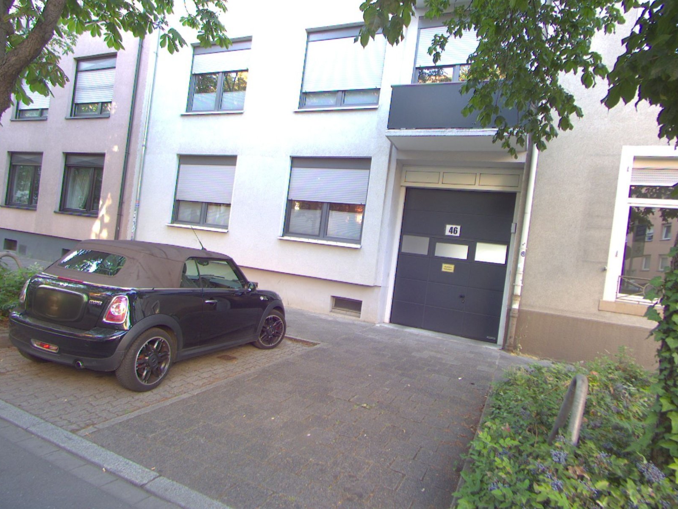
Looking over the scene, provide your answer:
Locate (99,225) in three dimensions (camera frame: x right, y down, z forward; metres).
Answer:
(-7.34, -0.87, 12.83)

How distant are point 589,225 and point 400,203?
148 inches

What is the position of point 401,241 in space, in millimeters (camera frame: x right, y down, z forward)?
(1415, -290, 9546)

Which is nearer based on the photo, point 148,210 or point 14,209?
point 148,210

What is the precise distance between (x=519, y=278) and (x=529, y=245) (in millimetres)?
633

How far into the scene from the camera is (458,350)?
7.66 m

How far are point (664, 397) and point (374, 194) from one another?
606 cm

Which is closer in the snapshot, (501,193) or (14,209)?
(501,193)

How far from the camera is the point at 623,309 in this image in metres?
7.22

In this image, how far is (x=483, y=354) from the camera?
740 centimetres

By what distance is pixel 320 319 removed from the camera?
9.14 m

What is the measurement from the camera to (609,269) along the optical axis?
7386 millimetres

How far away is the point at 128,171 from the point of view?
12.4 metres

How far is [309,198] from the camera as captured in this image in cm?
995

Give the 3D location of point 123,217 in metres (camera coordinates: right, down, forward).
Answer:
(-6.42, -1.06, 12.45)

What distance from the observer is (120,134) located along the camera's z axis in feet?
41.8

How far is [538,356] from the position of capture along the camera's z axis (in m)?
7.65

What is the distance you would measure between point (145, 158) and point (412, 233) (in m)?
8.01

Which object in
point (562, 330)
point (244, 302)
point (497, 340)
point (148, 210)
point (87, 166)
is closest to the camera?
point (244, 302)

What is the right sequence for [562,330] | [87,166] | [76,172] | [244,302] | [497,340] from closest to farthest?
[244,302] → [562,330] → [497,340] → [87,166] → [76,172]

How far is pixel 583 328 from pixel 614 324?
1.52 ft

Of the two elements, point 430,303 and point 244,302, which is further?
point 430,303

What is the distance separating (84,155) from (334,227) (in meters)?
9.27
